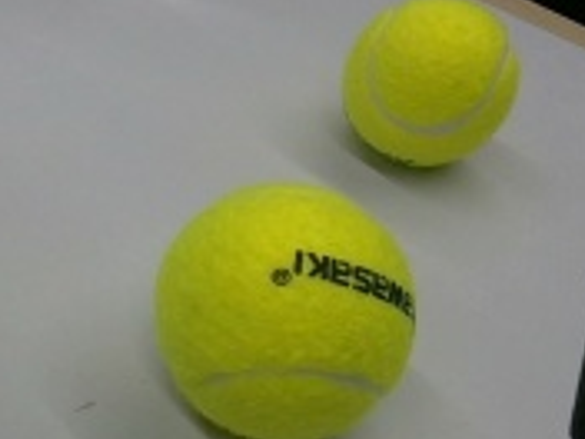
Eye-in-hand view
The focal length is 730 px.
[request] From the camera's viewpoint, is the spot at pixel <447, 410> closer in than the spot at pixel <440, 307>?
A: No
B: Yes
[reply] B
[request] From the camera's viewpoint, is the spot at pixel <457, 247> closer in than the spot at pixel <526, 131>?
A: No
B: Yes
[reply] B
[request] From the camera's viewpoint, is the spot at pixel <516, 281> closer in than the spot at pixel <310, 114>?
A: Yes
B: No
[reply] A
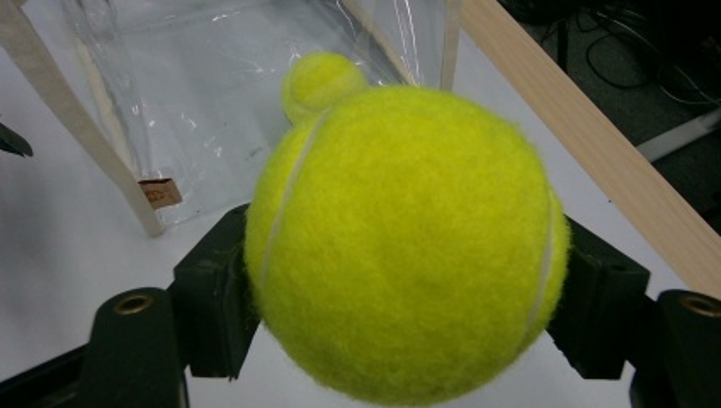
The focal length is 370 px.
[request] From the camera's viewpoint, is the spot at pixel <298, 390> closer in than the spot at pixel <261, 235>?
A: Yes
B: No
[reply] B
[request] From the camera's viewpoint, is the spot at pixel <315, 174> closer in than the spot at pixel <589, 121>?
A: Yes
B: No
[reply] A
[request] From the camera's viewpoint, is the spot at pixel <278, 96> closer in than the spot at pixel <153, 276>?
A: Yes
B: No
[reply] B
